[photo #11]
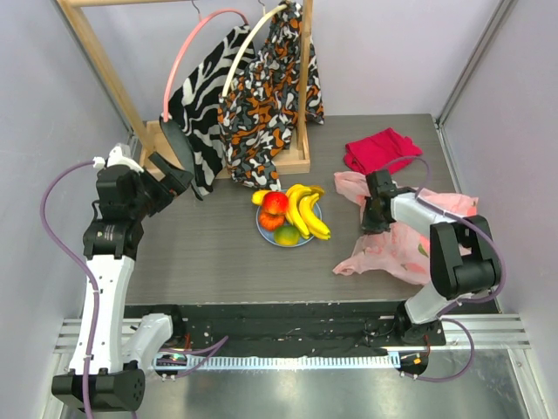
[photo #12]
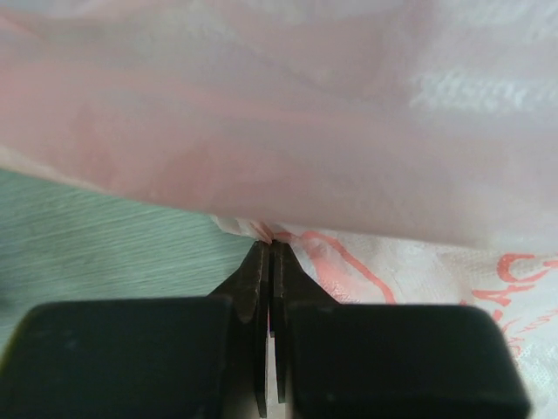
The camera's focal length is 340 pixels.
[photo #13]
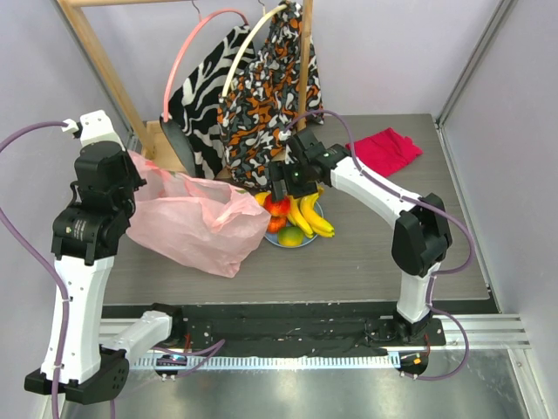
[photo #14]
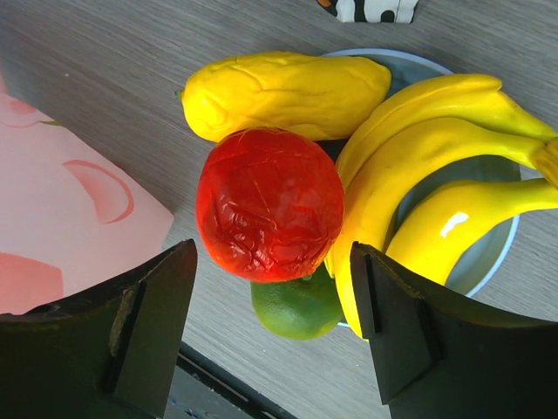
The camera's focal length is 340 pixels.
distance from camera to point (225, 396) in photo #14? about 0.388 m
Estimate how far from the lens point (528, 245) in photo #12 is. about 0.136 m
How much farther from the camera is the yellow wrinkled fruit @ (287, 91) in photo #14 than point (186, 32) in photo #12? 0.065 m
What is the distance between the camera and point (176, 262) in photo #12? about 0.162 m
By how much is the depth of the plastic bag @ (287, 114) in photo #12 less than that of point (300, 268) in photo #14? 0.029 m
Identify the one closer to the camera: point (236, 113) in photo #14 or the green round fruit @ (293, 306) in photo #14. point (236, 113) in photo #14
